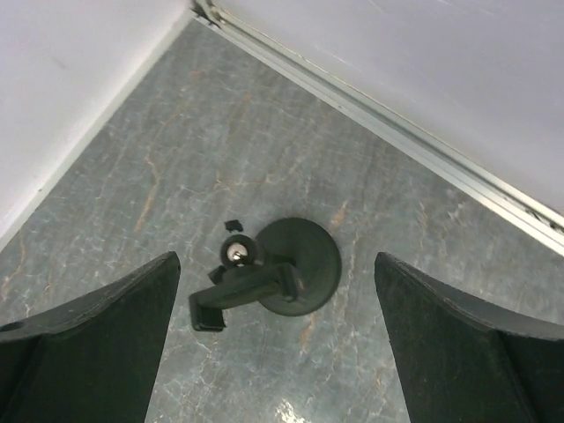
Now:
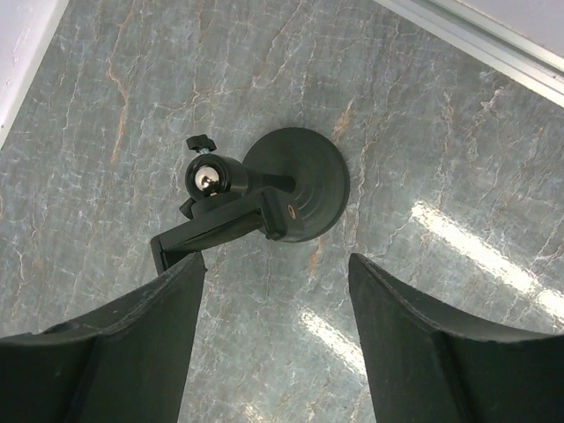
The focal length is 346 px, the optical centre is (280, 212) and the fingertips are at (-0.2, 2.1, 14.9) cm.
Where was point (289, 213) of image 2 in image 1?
[299, 284]
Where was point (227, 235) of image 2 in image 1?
[249, 298]
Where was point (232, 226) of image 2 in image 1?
[253, 290]
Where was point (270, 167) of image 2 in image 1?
[276, 249]
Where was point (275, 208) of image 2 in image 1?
[290, 279]
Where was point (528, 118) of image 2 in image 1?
[484, 228]
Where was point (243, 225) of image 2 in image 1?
[262, 290]
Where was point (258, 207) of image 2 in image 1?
[277, 277]
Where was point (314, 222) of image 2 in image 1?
[309, 299]
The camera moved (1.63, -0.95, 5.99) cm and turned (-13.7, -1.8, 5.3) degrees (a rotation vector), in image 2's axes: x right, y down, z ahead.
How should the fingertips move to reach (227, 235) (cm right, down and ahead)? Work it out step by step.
Same point in image 1: (249, 298)
Lens distortion: small
Corrected for the turn = (249, 298) rotated by (13.7, 1.8, -5.3) degrees = (265, 215)
Disparity in x = 265 - 227 = 38 px
Pixels from centre = 265 - 280 = -15 px
Depth = (focal length * move right - pixels from centre * move ahead) / disparity = (346 * 1.63 - (-15) * 5.99) / 38 = (563.98 - (-89.85)) / 38 = 653.83 / 38 = 17.2 cm
Right of the camera = (x - centre x) * depth / focal length = (227 - 280) * 17.2 / 346 = -2.6 cm
Down from the camera = (y - centre y) * depth / focal length = (235 - 212) * 17.2 / 346 = 1.1 cm
From the fingertips = (right, down, depth) - fingertips = (-2.6, 1.1, 17.2) - (-0.2, 2.1, 14.9) = (-2.4, -1.0, 2.3) cm
Would closing now pinch that exact spot? no
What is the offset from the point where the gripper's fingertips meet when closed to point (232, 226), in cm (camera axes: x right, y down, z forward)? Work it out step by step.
Same point in image 1: (253, 290)
Lens distortion: small
Corrected for the turn = (253, 290) rotated by (13.7, 1.8, -5.3) degrees = (268, 208)
Disparity in x = 268 - 232 = 36 px
Pixels from centre = 268 - 280 = -12 px
Depth = (focal length * move right - pixels from centre * move ahead) / disparity = (346 * 1.63 - (-12) * 5.99) / 36 = (563.98 - (-71.88)) / 36 = 635.86 / 36 = 17.7 cm
Right of the camera = (x - centre x) * depth / focal length = (232 - 280) * 17.7 / 346 = -2.5 cm
Down from the camera = (y - centre y) * depth / focal length = (226 - 212) * 17.7 / 346 = 0.7 cm
From the fingertips = (right, down, depth) - fingertips = (-2.5, 0.7, 17.7) - (-0.2, 2.1, 14.9) = (-2.3, -1.4, 2.8) cm
Would closing now pinch that exact spot? no
